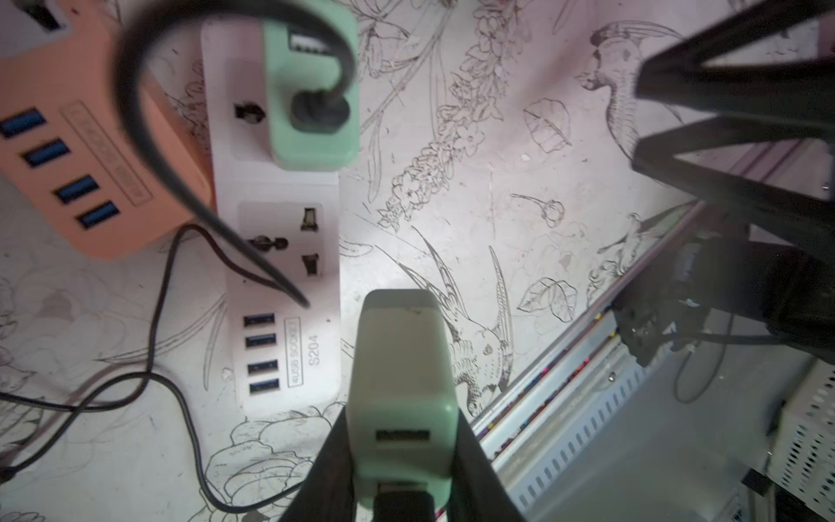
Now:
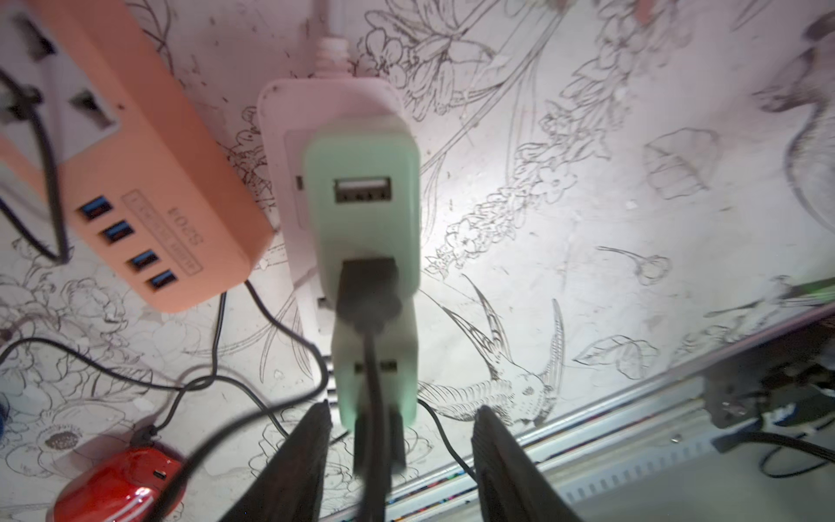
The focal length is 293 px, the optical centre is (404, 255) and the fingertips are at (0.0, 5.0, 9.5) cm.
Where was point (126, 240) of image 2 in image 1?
[58, 162]
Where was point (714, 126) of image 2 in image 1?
[560, 98]
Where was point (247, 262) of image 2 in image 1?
[207, 188]
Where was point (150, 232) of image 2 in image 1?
[91, 152]
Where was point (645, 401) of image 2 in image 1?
[579, 344]
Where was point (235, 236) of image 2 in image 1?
[193, 158]
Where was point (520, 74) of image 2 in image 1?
[429, 51]
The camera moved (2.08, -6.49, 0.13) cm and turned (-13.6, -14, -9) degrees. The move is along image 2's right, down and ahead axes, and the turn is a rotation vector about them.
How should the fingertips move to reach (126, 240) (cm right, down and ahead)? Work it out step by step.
Same point in image 1: (58, 162)
Lens distortion: small
Corrected for the turn = (58, 162) rotated by (13.6, 14, 9) degrees = (186, 64)
Disparity in y = 64 - 240 = -176 px
Pixels from centre = 64 - 255 = -191 px
Depth = (focal length * move down - pixels from centre * move ahead) / disparity = (293 * (-6.49) - (-191) * 0.13) / (-176) = (-1901.57 - (-24.83)) / (-176) = -1876.74 / (-176) = 10.7 cm
Right of the camera = (x - centre x) * depth / focal length = (126 - 404) * 10.7 / 293 = -10.2 cm
Down from the camera = (y - centre y) * depth / focal length = (240 - 255) * 10.7 / 293 = -0.5 cm
From the fingertips = (right, down, depth) - fingertips = (-10.2, -0.5, 10.7) - (0.0, 5.0, 9.5) = (-10.2, -5.5, 1.2) cm
Is that point where the fingertips would close? no
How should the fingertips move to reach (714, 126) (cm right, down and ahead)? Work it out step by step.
Same point in image 1: (560, 98)
Lens distortion: small
Corrected for the turn = (560, 98) rotated by (13.6, 14, 9) degrees = (758, -12)
Disparity in y = -12 - 126 = -138 px
Pixels from centre = -12 - 255 = -267 px
Depth = (focal length * move down - pixels from centre * move ahead) / disparity = (293 * (-6.49) - (-267) * 0.13) / (-138) = (-1901.57 - (-34.71)) / (-138) = -1866.86 / (-138) = 13.5 cm
Right of the camera: about 14.4 cm
Down from the camera: about -5.6 cm
From the fingertips = (right, down, depth) - fingertips = (14.4, -5.6, 13.5) - (0.0, 5.0, 9.5) = (14.4, -10.6, 4.0) cm
Is that point where the fingertips would close? no
